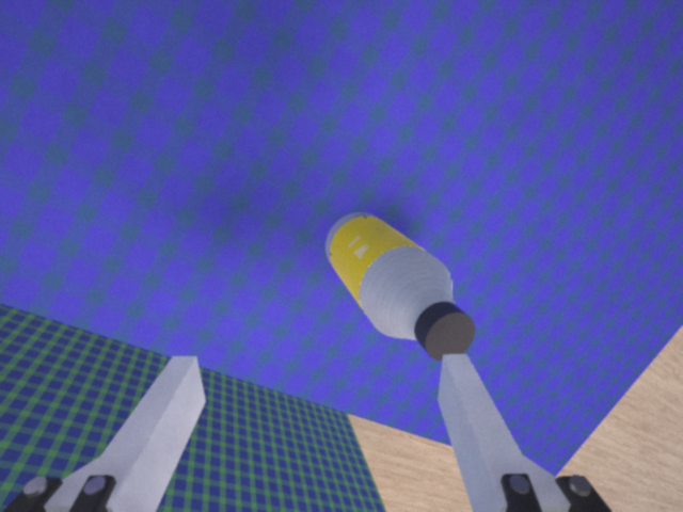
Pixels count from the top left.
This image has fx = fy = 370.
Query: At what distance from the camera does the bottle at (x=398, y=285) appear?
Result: That's 0.218 m.
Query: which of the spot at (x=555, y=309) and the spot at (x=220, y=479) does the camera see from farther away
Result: The spot at (x=220, y=479).
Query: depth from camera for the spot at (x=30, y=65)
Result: Around 0.230 m.
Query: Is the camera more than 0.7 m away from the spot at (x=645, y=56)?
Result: no
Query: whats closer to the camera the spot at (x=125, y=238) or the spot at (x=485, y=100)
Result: The spot at (x=125, y=238) sits closer.
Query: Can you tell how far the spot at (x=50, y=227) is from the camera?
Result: That's 0.264 m.
